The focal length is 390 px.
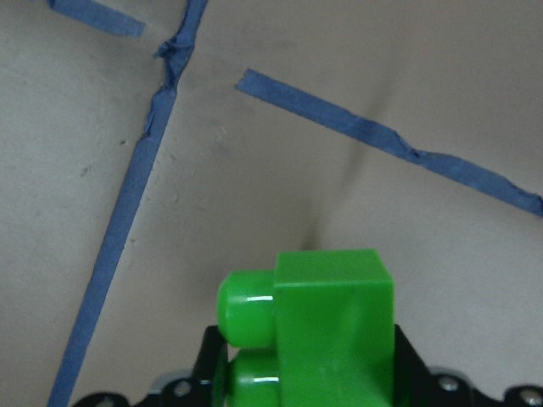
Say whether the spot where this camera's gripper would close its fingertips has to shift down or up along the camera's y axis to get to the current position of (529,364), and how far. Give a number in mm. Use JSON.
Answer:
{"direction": "down", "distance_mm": 23}

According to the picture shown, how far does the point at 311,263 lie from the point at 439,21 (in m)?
0.116

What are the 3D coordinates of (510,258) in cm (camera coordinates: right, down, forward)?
(11.2, 2.6, 18.5)

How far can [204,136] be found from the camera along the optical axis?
177 mm

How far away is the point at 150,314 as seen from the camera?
194 mm

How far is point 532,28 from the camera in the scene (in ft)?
0.543

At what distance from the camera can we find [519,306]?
190mm

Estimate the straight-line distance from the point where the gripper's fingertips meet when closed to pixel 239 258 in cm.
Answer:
5.0

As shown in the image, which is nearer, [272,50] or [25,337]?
[272,50]

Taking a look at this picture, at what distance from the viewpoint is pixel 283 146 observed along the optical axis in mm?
177

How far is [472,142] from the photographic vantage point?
6.90 inches

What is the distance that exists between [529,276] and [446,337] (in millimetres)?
48

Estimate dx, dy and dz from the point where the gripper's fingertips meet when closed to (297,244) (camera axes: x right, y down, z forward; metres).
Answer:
(0.000, -0.038, 0.026)

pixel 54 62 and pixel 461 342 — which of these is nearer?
pixel 54 62

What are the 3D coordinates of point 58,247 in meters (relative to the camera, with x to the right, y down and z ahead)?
(-0.103, 0.021, 0.189)

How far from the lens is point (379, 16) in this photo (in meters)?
0.166

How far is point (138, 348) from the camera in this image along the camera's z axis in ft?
0.650

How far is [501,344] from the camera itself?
19.4 cm

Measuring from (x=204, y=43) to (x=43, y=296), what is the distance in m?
0.144

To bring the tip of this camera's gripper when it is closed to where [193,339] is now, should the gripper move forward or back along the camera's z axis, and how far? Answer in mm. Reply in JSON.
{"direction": "forward", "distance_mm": 36}

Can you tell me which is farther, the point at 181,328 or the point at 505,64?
the point at 181,328

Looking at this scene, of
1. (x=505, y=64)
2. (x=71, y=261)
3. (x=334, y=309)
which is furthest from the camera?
(x=71, y=261)

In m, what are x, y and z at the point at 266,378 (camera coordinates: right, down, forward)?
(-0.002, 0.061, 0.137)

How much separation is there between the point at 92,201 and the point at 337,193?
0.114 m

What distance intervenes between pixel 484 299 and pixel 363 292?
0.099 meters

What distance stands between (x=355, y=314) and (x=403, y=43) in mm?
115

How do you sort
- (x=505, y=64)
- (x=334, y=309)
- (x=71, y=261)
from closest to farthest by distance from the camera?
(x=334, y=309) < (x=505, y=64) < (x=71, y=261)
